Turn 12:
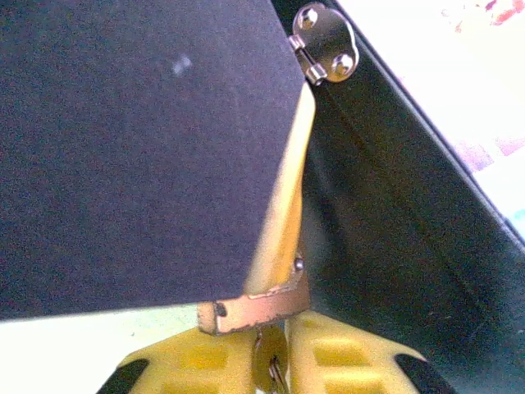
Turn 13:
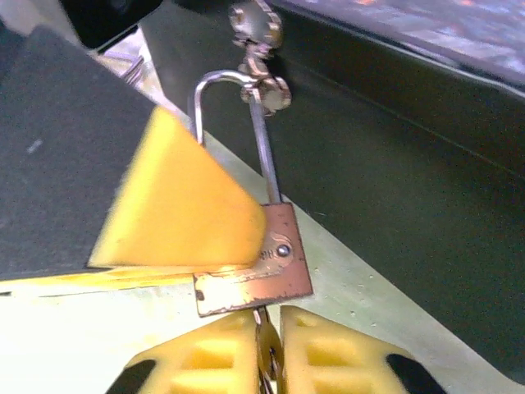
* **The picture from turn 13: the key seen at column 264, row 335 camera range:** 78 millimetres
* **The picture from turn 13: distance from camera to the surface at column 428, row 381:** 55 millimetres
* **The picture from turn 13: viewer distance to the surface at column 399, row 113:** 83 millimetres
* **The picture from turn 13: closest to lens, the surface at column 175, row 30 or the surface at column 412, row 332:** the surface at column 412, row 332
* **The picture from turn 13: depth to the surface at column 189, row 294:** 149 millimetres
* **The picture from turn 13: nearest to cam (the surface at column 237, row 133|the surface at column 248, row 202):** the surface at column 248, row 202
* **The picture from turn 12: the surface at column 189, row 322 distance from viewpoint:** 135 millimetres
